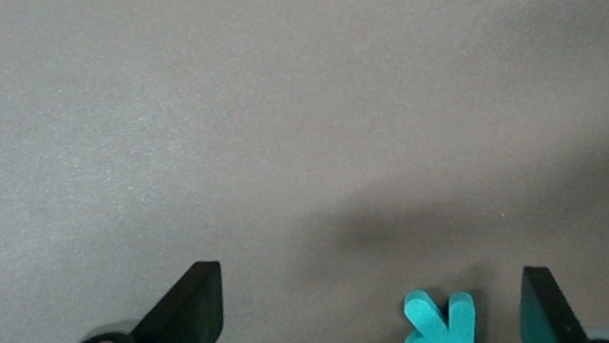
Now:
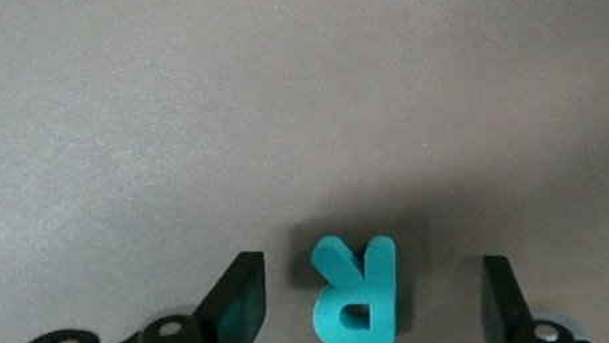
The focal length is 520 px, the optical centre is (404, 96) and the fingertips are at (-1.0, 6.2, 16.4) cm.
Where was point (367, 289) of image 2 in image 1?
[450, 338]
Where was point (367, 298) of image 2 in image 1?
out of view
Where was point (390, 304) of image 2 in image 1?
out of view
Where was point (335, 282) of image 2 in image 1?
[424, 332]
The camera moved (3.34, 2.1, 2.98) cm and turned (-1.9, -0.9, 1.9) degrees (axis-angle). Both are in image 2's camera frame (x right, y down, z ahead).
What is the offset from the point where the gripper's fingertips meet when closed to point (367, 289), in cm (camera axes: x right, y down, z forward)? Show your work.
Same point in image 1: (450, 338)
Lens distortion: small
Without the rotation = (450, 338) rotated by (1.9, 0.9, -1.9) degrees = (465, 316)
Shift in x = 465 - 367 = 98 px
Pixels from centre = 465 - 404 = 61 px
Depth = (focal length · move right - pixels from centre · move ahead) / shift = (520 · 3.34 - 61 · 2.98) / 98 = (1736.8 - 181.78) / 98 = 1555.02 / 98 = 15.9 cm
Right of the camera = (x - centre x) · depth / focal length = (367 - 404) · 15.9 / 520 = -1.1 cm
Down from the camera = (y - centre y) · depth / focal length = (289 - 96) · 15.9 / 520 = 5.9 cm
Offset = (right, down, depth) - fingertips = (-1.1, 5.9, 15.9) - (-1.0, 6.2, 16.4) = (-0.1, -0.3, -0.5) cm
Between the fingers? yes
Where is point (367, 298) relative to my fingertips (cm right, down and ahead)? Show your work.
Same point in image 1: out of view, so can't triangulate
Depth ≈ 15.6 cm
Right of the camera = (x - centre x) · depth / focal length = (367 - 404) · 15.6 / 520 = -1.1 cm
Down from the camera = (y - centre y) · depth / focal length = (298 - 96) · 15.6 / 520 = 6.1 cm
Offset = (right, down, depth) - fingertips = (-1.1, 6.1, 15.6) - (-1.0, 6.2, 16.4) = (-0.1, -0.1, -0.8) cm
Between the fingers? yes
